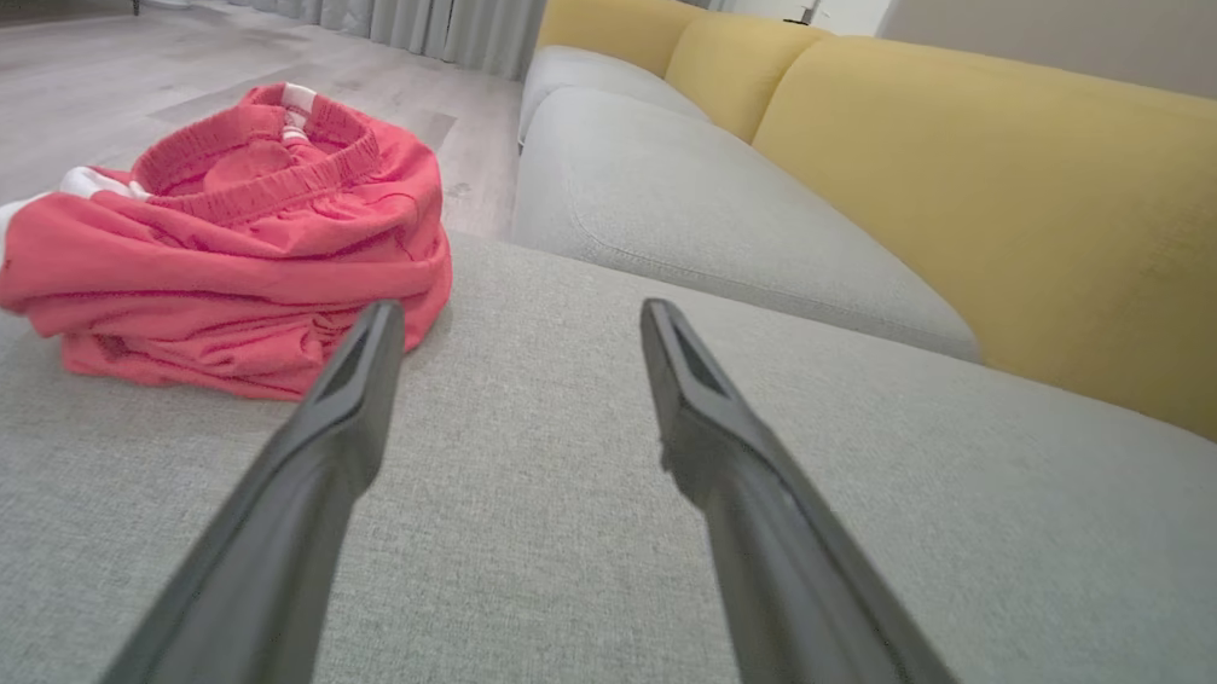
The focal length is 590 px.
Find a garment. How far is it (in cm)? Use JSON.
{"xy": [231, 244], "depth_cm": 24.3}
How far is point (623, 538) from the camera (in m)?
0.238
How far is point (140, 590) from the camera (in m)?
0.181
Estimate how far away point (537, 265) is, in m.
0.453
